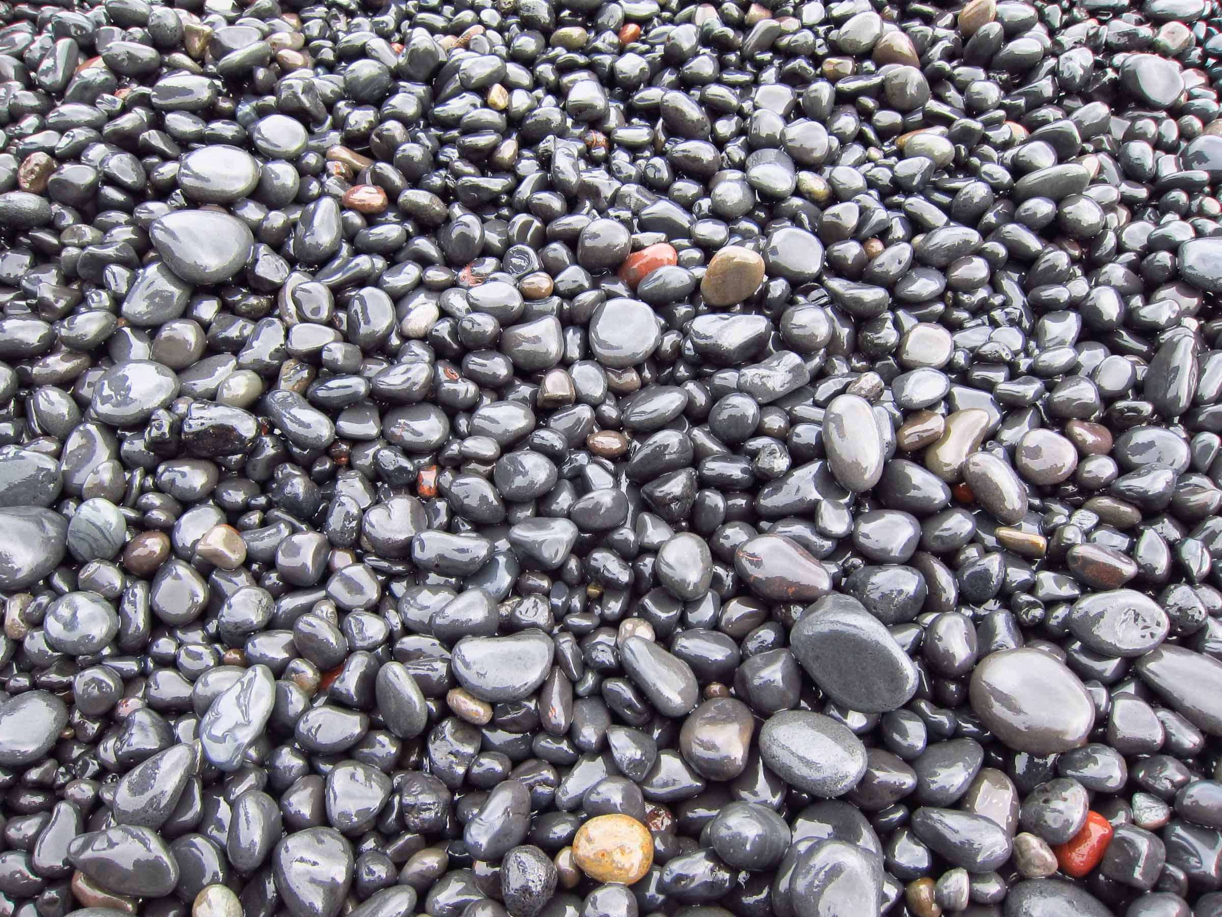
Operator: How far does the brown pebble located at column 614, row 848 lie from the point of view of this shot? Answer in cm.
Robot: 40.3
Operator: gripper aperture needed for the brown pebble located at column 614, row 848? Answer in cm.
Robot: 3.1
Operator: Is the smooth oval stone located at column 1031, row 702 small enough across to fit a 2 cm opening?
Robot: no
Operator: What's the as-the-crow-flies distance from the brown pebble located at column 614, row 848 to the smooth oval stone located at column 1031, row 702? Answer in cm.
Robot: 21.5
